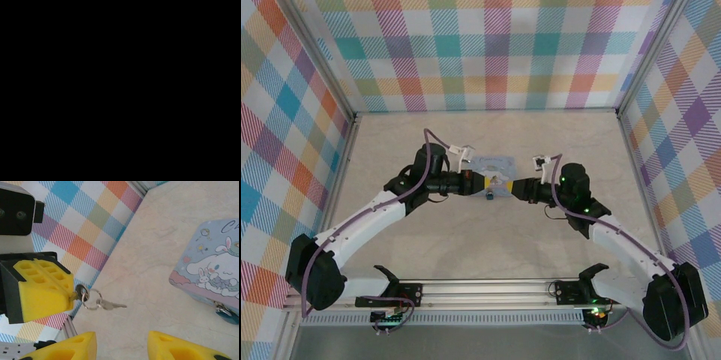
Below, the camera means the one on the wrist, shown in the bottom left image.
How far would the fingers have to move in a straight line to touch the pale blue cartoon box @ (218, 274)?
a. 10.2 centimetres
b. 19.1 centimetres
b
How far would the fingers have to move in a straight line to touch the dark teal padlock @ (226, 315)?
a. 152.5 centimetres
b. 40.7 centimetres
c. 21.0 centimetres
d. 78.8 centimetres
c
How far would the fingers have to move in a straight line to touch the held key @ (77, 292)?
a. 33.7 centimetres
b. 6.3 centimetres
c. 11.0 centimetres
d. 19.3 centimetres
b
